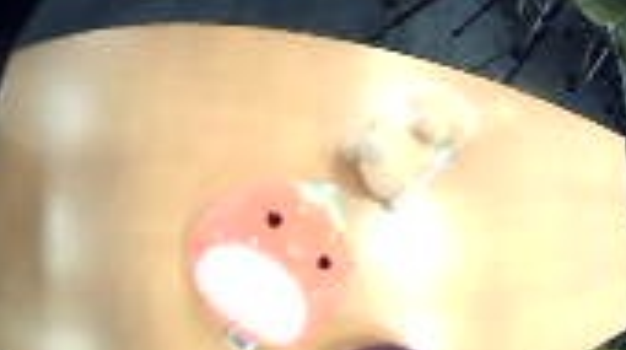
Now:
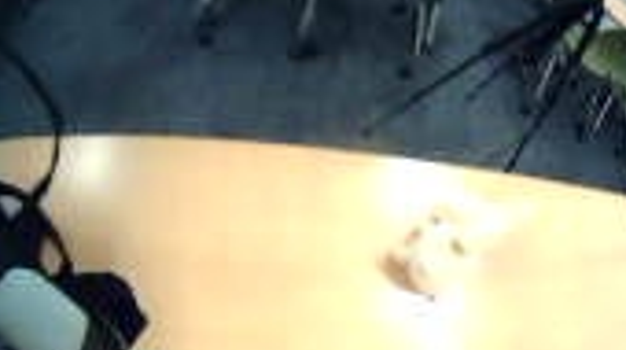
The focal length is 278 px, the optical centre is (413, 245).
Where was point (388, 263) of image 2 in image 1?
[338, 158]
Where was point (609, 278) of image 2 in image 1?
[593, 213]
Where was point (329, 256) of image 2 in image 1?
[262, 145]
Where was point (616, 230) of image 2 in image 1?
[604, 164]
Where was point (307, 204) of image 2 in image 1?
[242, 87]
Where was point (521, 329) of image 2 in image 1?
[492, 253]
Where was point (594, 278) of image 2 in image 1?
[578, 209]
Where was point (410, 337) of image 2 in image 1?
[357, 247]
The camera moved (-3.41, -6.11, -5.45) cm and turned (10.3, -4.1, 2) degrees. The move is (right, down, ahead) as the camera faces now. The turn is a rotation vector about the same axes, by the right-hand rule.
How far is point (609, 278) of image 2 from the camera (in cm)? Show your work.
Same point in image 1: (593, 213)
Lens distortion: too large to triangulate
Depth ≈ 51.6 cm
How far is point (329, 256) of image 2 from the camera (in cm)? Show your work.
Same point in image 1: (262, 145)
Lens distortion: too large to triangulate
Depth ≈ 32.3 cm
